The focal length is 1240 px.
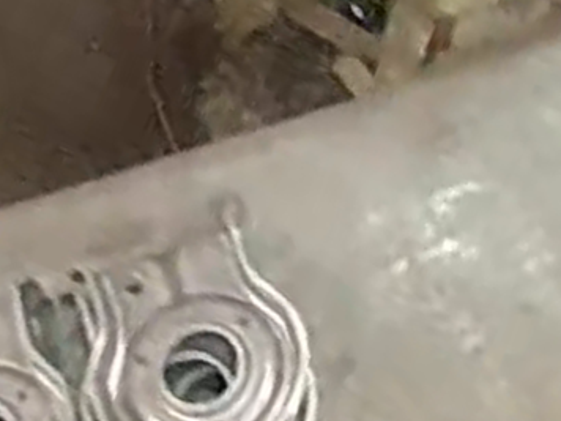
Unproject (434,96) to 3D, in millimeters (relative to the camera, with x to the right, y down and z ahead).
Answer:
(88, -65, 706)

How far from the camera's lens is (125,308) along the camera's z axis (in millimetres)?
637

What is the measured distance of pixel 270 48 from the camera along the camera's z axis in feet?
4.832

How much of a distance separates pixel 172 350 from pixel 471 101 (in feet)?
0.737

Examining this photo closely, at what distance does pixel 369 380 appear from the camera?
645 mm

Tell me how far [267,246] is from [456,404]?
0.139 meters

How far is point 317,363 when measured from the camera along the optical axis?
0.651 m

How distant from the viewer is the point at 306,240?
0.688 metres

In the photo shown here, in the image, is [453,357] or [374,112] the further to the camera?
[374,112]

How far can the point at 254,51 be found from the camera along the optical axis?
1.471 m

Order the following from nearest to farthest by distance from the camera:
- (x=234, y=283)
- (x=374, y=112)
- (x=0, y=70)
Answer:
1. (x=234, y=283)
2. (x=374, y=112)
3. (x=0, y=70)

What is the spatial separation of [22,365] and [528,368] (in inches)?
10.28

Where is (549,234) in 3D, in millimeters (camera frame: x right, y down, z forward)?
(147, 13, 669)

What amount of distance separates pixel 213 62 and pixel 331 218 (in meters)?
0.803

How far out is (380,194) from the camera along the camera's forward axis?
0.685 m

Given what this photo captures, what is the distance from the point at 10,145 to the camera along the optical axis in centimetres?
195.4

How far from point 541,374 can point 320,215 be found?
15.0 cm

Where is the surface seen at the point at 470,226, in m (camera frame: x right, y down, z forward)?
(0.104, 0.009, 0.673)

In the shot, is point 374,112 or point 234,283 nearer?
point 234,283

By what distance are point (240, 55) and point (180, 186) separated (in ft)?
2.509

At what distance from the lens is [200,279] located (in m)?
0.635

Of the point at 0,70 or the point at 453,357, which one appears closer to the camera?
the point at 453,357

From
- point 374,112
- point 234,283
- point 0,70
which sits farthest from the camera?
point 0,70
